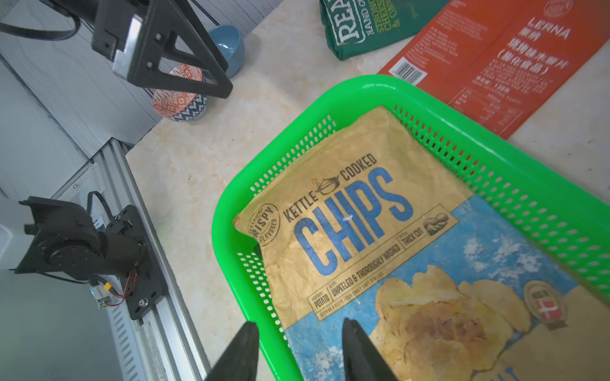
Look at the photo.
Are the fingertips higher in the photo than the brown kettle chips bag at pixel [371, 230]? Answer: no
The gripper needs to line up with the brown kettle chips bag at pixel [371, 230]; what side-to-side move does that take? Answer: right 6.3 cm
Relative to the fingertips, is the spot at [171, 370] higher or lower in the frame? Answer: lower
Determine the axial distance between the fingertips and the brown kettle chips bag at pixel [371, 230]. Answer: 9.9 cm
